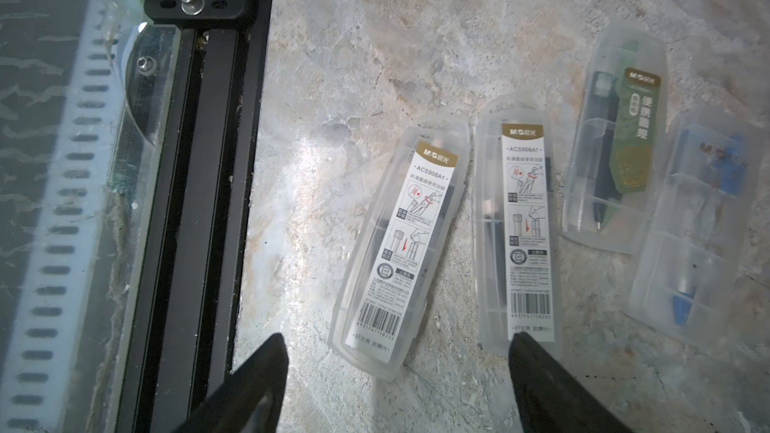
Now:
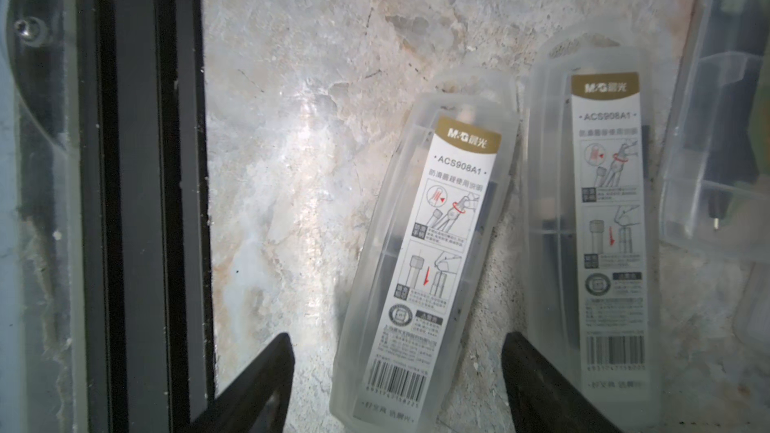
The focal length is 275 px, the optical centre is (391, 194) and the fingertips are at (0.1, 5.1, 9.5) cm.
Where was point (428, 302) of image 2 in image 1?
[405, 262]
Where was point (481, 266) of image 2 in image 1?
[443, 244]
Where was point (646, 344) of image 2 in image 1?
[551, 300]
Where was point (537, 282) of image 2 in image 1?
[480, 257]
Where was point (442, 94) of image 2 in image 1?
[422, 128]
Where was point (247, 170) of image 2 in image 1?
[282, 170]
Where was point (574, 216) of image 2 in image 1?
[503, 210]
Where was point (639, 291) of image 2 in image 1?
[545, 263]
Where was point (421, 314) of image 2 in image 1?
[399, 271]
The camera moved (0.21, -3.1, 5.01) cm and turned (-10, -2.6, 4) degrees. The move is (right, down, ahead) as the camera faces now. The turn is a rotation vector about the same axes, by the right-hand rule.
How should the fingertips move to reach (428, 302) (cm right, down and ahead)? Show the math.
Match in image 1: (405, 262)
Lens distortion: small
Without the rotation = (405, 262) rotated by (10, 2.6, -4) degrees = (420, 211)
Disparity in y = 211 - 302 = -91 px
Pixels from centre = 211 - 194 = 17 px
Depth = (focal length * move down - pixels from centre * move ahead) / disparity = (275 * (-3.1) - 17 * 5.01) / (-91) = (-852.5 - 85.17) / (-91) = -937.67 / (-91) = 10.3 cm
Right of the camera ~ 1.4 cm
Down from the camera ~ 3.8 cm
From the fingertips = (right, down, depth) - fingertips = (1.4, 3.8, 10.3) - (0.1, 5.1, 9.5) = (1.3, -1.3, 0.8) cm
If I closed now, would that point be between the fingertips? maybe
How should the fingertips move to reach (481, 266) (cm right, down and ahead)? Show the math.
Match in image 1: (443, 244)
Lens distortion: small
Without the rotation = (443, 244) rotated by (10, 2.6, -4) degrees = (457, 192)
Disparity in y = 192 - 266 = -74 px
Pixels from centre = 192 - 194 = -2 px
Depth = (focal length * move down - pixels from centre * move ahead) / disparity = (275 * (-3.1) - (-2) * 5.01) / (-74) = (-852.5 - (-10.02)) / (-74) = -842.48 / (-74) = 11.4 cm
Right of the camera ~ 3.7 cm
Down from the camera ~ 2.8 cm
From the fingertips = (right, down, depth) - fingertips = (3.7, 2.8, 11.4) - (0.1, 5.1, 9.5) = (3.6, -2.3, 1.9) cm
If I closed now, would that point be between the fingertips? no
